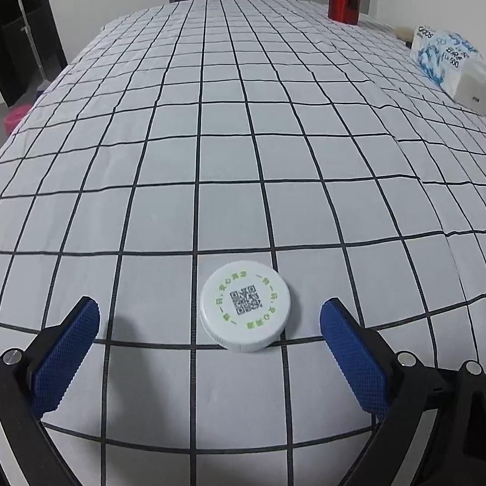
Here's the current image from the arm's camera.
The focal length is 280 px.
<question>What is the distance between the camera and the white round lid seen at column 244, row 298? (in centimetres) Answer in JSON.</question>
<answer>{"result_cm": 10.9}</answer>
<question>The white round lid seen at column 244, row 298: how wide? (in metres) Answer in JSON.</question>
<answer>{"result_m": 0.037}</answer>
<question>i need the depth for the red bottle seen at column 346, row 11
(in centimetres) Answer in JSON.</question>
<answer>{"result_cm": 41.8}</answer>
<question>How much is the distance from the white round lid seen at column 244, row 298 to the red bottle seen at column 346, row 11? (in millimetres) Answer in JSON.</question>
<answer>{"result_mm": 649}</answer>
